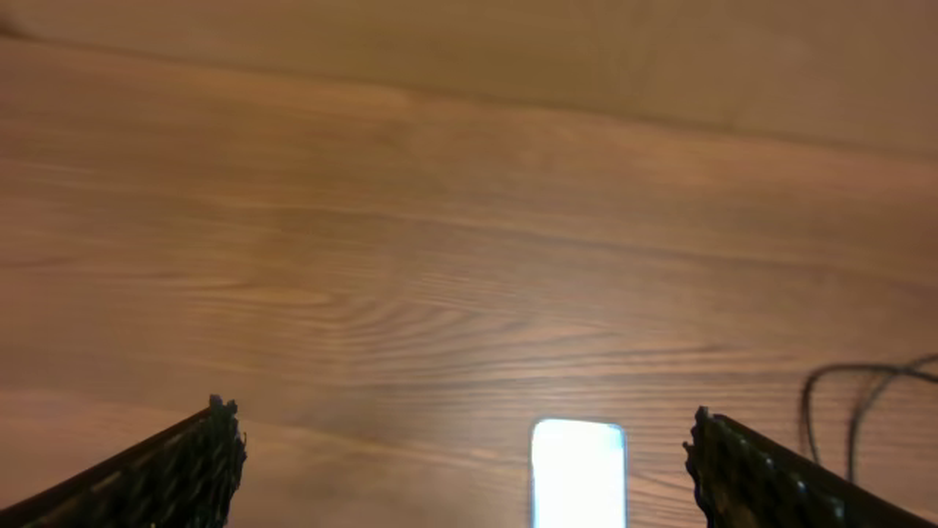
Could you estimate how far the phone at x=578, y=448 is from the camera (cm)? No need to be exact. Number only.
=> 41
How far across, left or right, is the phone at x=578, y=448 from the jaws (cm)? No need to be exact. Number only. Count right as positive.
=> 9
Vertically, in the gripper's view, how far is the phone at x=578, y=448 from the jaws' center line (cm)? No need to be exact. Number only. Count down as positive.
=> 25
